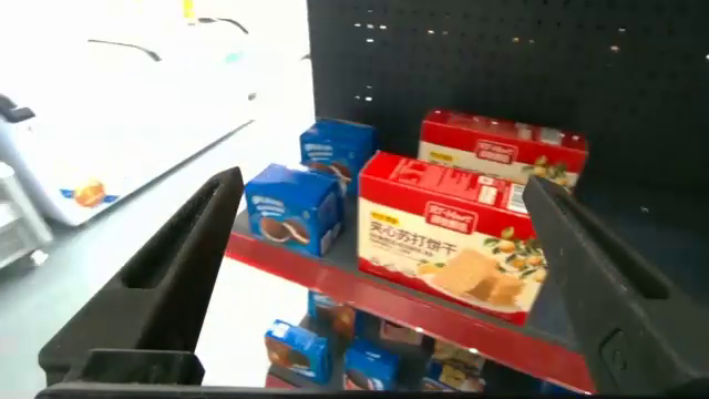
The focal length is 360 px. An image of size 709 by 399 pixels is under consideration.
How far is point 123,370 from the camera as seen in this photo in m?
0.063

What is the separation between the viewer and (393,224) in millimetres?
419

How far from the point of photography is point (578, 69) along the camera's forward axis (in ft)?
1.804

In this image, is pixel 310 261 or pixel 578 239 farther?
pixel 310 261

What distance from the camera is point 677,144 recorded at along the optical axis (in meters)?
0.546

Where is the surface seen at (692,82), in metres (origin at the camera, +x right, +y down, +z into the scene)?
(0.474, -0.172, 0.503)

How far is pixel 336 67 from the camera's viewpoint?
0.734 meters

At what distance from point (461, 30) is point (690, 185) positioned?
0.441 meters

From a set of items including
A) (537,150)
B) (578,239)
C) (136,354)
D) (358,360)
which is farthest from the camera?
(358,360)

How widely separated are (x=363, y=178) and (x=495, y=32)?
365mm

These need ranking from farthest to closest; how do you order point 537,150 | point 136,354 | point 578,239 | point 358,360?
1. point 358,360
2. point 537,150
3. point 578,239
4. point 136,354

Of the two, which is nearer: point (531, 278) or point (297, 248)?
point (531, 278)

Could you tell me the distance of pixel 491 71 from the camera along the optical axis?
23.84 inches

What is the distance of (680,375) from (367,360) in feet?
2.340

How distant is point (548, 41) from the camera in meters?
0.548

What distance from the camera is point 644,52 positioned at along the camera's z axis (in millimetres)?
507

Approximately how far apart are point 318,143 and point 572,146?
1.289ft

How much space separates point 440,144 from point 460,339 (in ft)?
0.889

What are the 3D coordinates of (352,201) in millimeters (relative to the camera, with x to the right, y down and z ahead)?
(-4, -6, 597)

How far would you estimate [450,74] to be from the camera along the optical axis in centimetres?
63.9

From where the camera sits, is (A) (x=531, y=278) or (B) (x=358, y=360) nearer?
(A) (x=531, y=278)

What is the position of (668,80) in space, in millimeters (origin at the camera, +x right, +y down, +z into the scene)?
(449, -178, 512)

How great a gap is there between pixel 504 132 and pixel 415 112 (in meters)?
0.236
